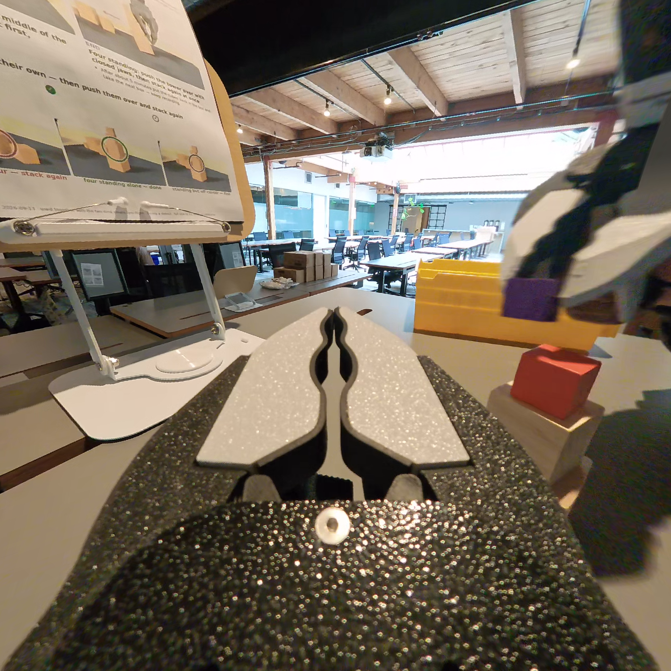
Q: At what distance from the camera does the spot at (308, 657) appear?
A: Approx. 0.037 metres
Q: At what distance from the camera does the spot at (652, 228) appear?
A: Approx. 0.125 metres
Q: At what distance from the camera does the spot at (464, 66) appear?
A: Approx. 3.993 metres
Q: At what distance from the camera does the spot at (484, 543) appear?
A: Approx. 0.048 metres
